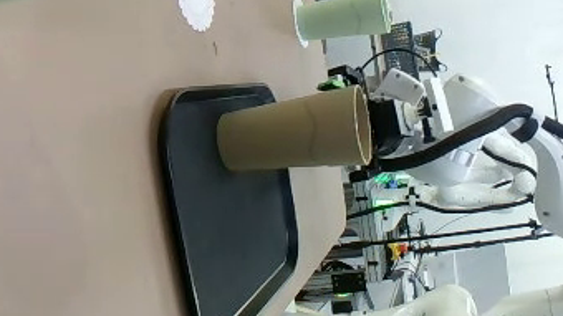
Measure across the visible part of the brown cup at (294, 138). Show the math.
Actual size ~ 6.7 cm
Endpoints: (288, 102), (299, 165)
Size in the image = sqrt((299 - 288)**2 + (165 - 102)**2) = 64 px
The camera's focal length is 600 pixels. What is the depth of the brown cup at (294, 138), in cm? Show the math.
Distance = focal length * actual size / size in the image = 600 * 6.7 / 64 = 62.8 cm
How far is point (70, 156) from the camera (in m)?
0.390
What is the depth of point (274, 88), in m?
0.894
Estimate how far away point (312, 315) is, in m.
1.117
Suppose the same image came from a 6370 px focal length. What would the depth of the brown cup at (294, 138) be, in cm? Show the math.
Distance = focal length * actual size / size in the image = 6370 * 6.7 / 64 = 666.9 cm
